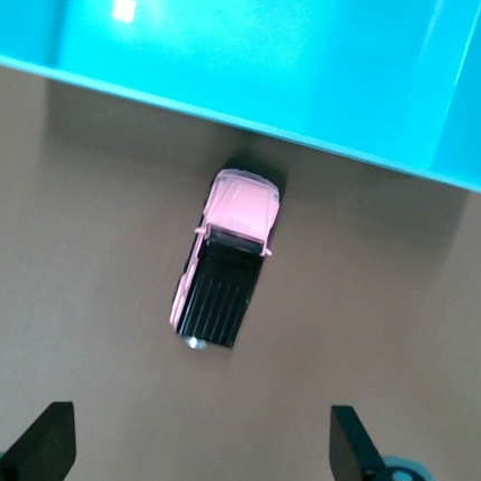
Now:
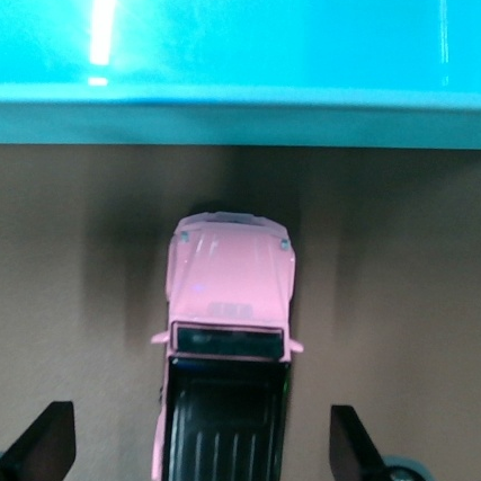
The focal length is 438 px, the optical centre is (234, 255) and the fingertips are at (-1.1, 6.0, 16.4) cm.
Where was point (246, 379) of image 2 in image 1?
[241, 258]
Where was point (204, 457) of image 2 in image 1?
[211, 292]
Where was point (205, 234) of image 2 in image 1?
[235, 182]
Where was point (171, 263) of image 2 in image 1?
[213, 192]
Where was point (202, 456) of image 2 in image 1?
[210, 291]
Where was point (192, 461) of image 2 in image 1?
[204, 292]
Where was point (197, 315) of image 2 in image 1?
[221, 223]
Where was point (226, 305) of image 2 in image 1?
[237, 222]
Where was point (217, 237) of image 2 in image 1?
[241, 185]
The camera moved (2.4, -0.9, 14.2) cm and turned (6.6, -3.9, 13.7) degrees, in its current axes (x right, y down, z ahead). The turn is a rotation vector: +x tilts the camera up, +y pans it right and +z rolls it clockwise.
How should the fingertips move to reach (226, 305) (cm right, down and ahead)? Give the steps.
In image 1: (237, 222)
Lens distortion: small, but the parallax is too slight for a reliable depth
Depth by eye ≈ 17.8 cm
Right of the camera = (x - centre x) * depth / focal length = (226 - 234) * 17.8 / 438 = -0.3 cm
Down from the camera = (y - centre y) * depth / focal length = (305 - 255) * 17.8 / 438 = 2.0 cm
From the fingertips = (right, down, depth) - fingertips = (-0.3, 2.0, 17.8) - (-1.1, 6.0, 16.4) = (0.8, -4.0, 1.4) cm
If I closed now, would that point be between the fingertips? no
